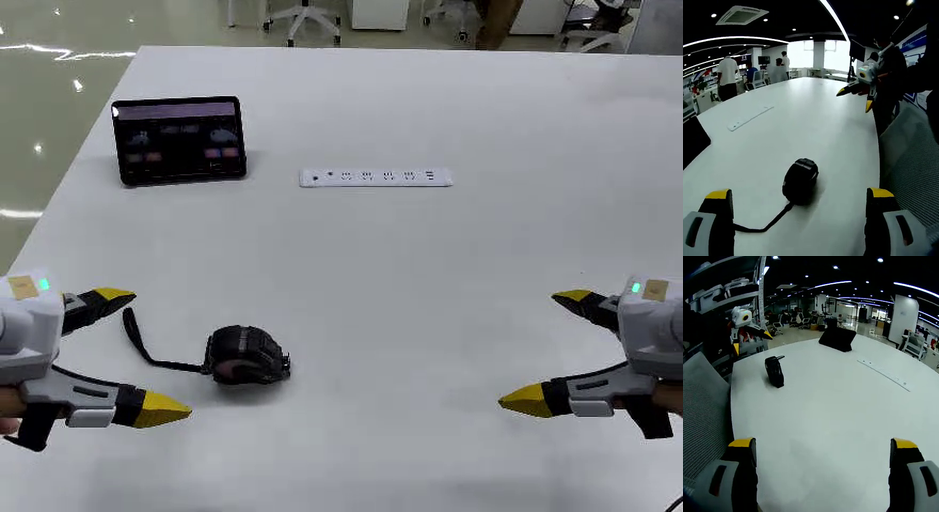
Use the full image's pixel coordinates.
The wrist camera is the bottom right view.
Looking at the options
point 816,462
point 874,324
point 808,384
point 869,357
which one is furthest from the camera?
point 874,324

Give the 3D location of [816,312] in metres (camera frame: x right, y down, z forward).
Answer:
(0.239, -3.510, 4.781)

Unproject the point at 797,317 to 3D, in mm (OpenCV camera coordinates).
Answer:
(-685, -3104, 4629)

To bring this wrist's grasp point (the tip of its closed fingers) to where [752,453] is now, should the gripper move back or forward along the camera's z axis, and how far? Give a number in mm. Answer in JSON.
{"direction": "back", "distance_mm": 40}

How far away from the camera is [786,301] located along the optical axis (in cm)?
522.1

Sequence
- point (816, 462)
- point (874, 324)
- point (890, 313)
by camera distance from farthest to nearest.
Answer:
point (874, 324)
point (890, 313)
point (816, 462)

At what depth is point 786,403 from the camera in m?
0.314

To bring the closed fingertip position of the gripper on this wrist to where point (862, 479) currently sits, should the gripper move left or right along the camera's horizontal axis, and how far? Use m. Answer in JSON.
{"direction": "right", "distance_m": 0.081}

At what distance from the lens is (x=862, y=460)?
176 mm

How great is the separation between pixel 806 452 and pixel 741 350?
1.131 meters

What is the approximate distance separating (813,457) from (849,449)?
77mm

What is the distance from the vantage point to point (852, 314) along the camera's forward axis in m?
5.183

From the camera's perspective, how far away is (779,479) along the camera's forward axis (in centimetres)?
15.1

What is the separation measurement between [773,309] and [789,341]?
12.429 feet

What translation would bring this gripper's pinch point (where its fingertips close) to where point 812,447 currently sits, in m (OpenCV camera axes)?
(-0.011, 0.068, 0.087)

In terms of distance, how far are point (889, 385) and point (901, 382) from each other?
0.096 meters

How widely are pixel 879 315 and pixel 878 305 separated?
2.137 feet

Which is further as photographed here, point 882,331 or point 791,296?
point 791,296

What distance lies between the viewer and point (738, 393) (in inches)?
13.98

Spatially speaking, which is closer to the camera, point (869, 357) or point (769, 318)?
point (869, 357)

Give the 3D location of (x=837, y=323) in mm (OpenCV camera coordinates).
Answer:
(1253, -2949, 4818)

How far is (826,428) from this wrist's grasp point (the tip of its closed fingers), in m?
0.131

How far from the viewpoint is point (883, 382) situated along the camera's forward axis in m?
0.383

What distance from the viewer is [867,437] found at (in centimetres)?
21.8

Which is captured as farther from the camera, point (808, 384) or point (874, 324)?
point (874, 324)

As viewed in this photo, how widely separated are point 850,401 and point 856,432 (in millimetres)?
103

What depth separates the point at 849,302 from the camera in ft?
16.546
